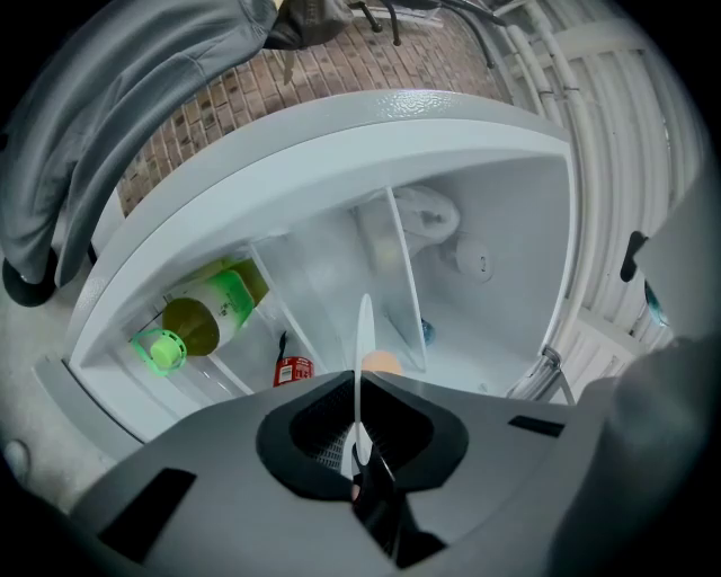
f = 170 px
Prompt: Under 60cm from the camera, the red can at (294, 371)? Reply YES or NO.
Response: YES

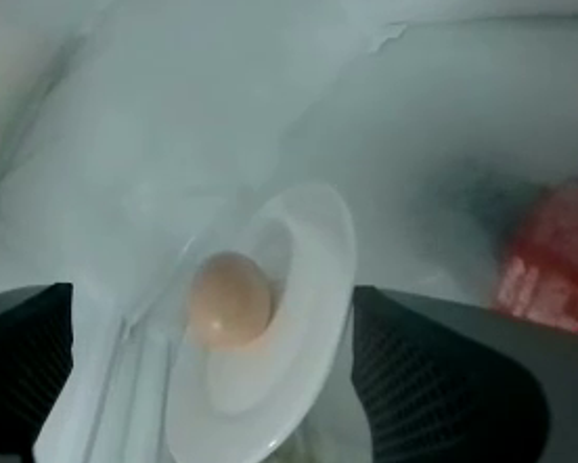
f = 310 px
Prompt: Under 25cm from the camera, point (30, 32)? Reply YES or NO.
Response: YES

